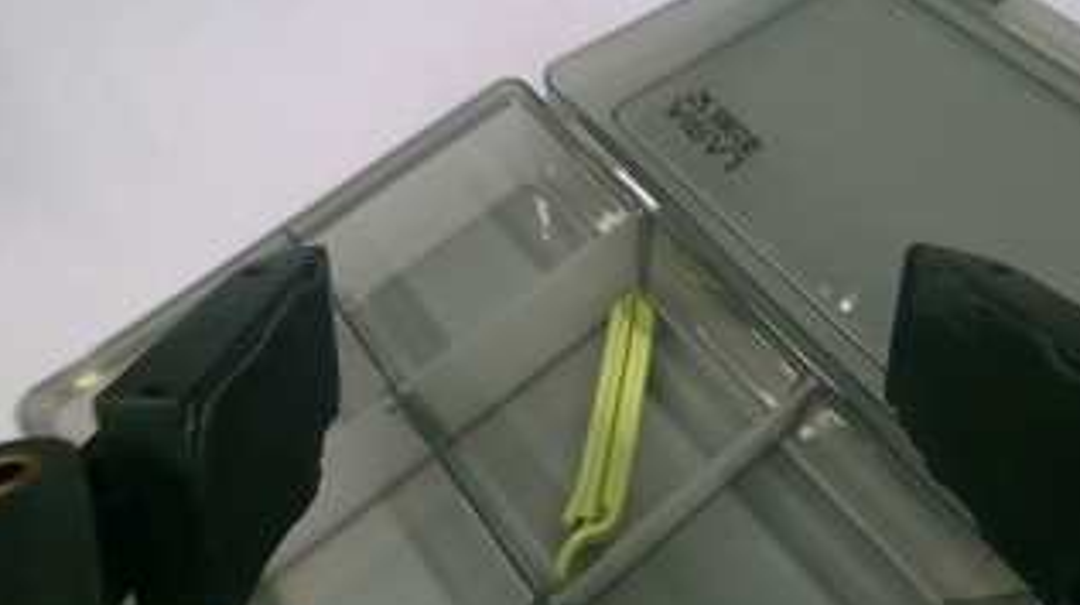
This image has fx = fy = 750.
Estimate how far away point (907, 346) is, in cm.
8.4
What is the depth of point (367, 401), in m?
0.187
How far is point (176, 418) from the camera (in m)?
0.055
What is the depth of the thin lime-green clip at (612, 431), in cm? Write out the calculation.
Physical span ≈ 6.1 cm
Edge pixels: (583, 556), (644, 296)
Span in pixels = √((644 − 583)² + (556 − 296)²) = 267 px
Distance from the camera = focal length × physical span / span in pixels = 750 × 6.1 / 267 = 17.1 cm
